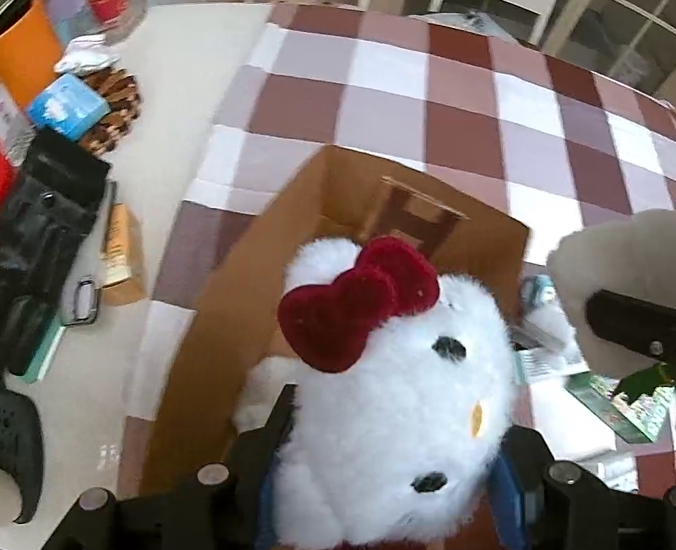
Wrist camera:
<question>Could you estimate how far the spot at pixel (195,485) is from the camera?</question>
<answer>2.9 inches.</answer>
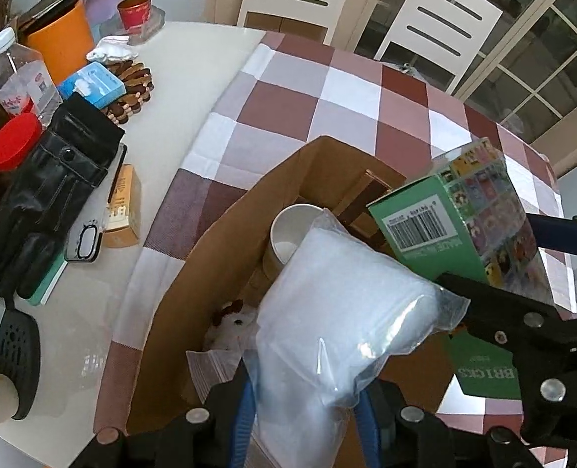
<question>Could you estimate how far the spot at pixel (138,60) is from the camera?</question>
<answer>17.9 inches.</answer>
